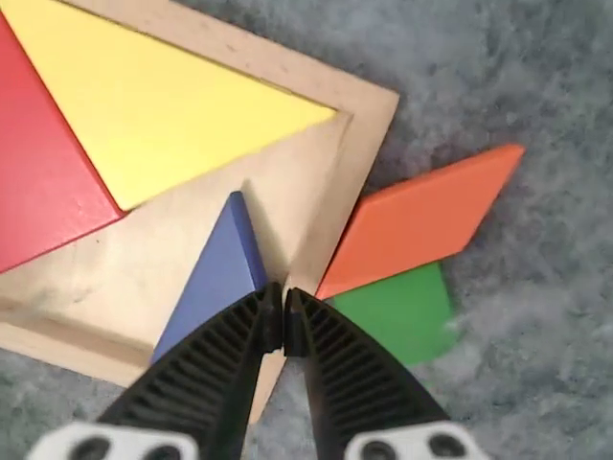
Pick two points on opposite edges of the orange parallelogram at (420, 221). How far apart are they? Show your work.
Physical span ≈ 2.6 cm
Edge pixels: (406, 181), (434, 260)
Apparent span = √((434 - 406)² + (260 - 181)²) = 84 px
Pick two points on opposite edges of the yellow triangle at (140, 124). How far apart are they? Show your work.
Physical span ≈ 4.6 cm
Edge pixels: (112, 195), (171, 46)
Apparent span = √((171 - 112)² + (195 - 46)²) = 160 px
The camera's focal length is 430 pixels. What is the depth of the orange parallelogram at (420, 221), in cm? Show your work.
Depth = focal length · physical span / apparent span = 430 · 2.6 / 84 = 13.3 cm
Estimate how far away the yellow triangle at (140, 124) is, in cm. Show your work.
Depth = focal length · physical span / apparent span = 430 · 4.6 / 160 = 12.4 cm
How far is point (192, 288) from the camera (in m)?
0.140
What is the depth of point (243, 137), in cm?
12.1
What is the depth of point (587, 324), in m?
0.151
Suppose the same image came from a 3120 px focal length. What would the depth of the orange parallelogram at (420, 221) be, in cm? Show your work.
Depth = focal length · physical span / apparent span = 3120 · 2.6 / 84 = 96.6 cm
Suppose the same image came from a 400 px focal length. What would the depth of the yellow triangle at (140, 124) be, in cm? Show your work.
Depth = focal length · physical span / apparent span = 400 · 4.6 / 160 = 11.5 cm
